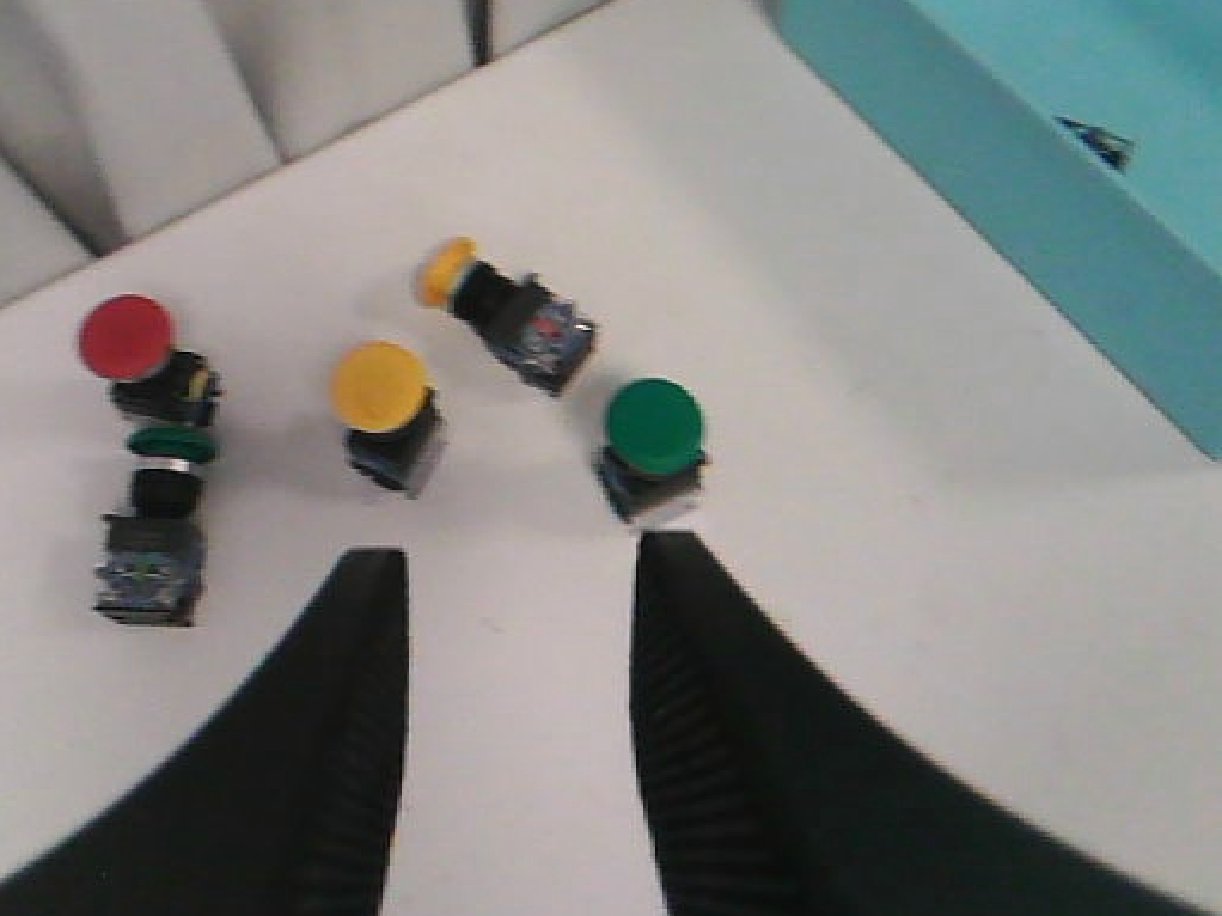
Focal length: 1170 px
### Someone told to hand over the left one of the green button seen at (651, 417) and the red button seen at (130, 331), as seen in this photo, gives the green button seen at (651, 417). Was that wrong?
yes

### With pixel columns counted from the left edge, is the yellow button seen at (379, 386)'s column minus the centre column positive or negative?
negative

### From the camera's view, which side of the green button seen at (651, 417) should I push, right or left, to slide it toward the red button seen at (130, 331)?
right

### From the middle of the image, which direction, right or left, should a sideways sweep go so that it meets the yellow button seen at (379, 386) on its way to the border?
left

